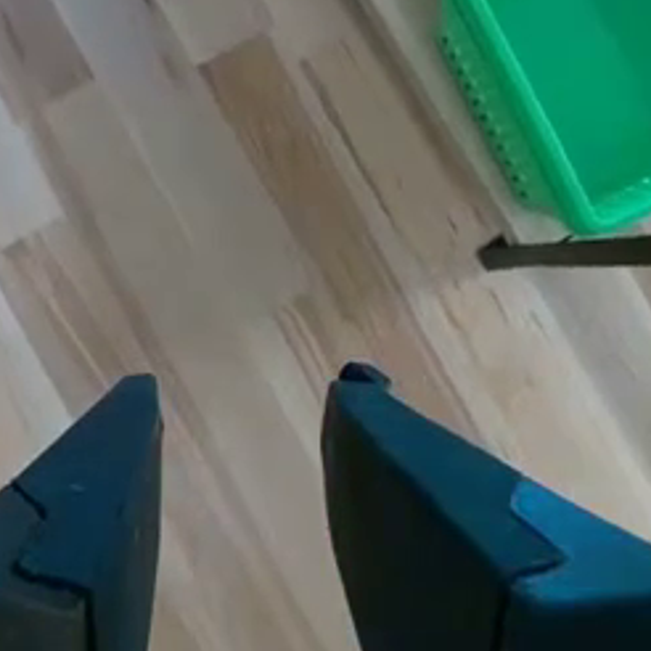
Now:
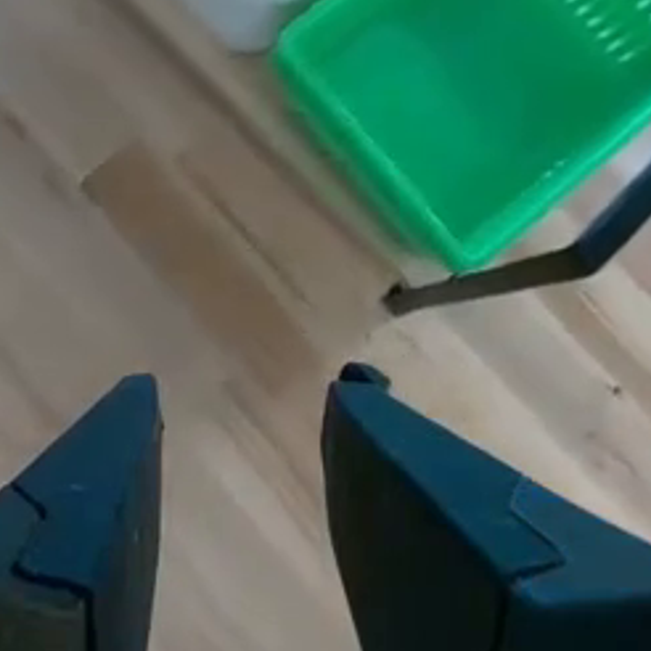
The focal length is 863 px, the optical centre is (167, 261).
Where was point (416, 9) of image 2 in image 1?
out of view
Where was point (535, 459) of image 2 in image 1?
[593, 441]
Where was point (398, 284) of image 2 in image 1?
[502, 237]
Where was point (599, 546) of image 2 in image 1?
on the gripper
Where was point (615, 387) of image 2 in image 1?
out of view
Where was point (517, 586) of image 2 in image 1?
on the gripper
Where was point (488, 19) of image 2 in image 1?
out of view
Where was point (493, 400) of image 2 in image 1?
[565, 375]
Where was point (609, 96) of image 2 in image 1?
out of view
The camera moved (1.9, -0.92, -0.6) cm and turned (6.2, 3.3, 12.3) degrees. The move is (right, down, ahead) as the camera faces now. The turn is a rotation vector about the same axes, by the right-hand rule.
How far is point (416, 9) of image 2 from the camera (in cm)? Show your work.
Match in image 1: out of view, so can't triangulate
Depth ~ 38.8 cm
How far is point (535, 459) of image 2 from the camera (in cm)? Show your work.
Match in image 1: (593, 441)
Lens distortion: small
Corrected for the turn = (593, 441) rotated by (-6.2, -3.3, -12.3) degrees = (580, 443)
Shift in x = 580 - 535 = 45 px
Pixels from centre = 580 - 167 = 413 px
Depth = (focal length * move right - pixels from centre * move ahead) / shift = (863 * 1.9 - 413 * (-0.6)) / 45 = (1639.7 - (-247.8)) / 45 = 1887.5 / 45 = 41.9 cm
